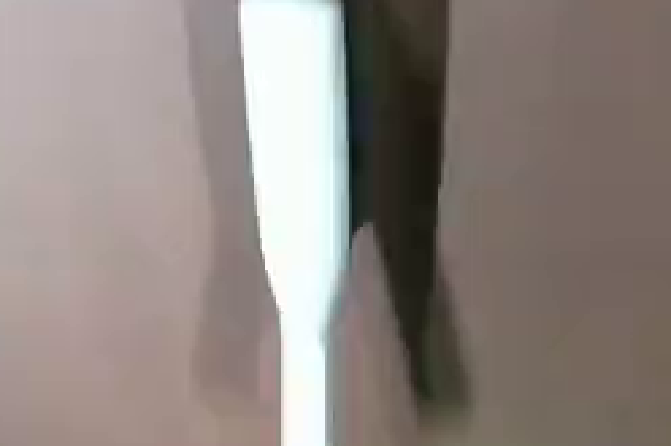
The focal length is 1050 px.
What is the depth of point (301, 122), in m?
0.412
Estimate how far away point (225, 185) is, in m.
0.499
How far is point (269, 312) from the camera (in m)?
0.540
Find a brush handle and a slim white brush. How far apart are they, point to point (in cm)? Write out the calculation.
Brush handle: at (304, 439), depth ≈ 49.3 cm
Slim white brush: at (293, 12), depth ≈ 39.1 cm
Difference in the image plane ≈ 17.6 cm
Depth difference = 49.3 - 39.1 = 10.2 cm
Straight-line distance = sqrt(difference in the image plane^2 + depth difference^2) = sqrt(17.6^2 + 10.2^2) = 20.3 cm
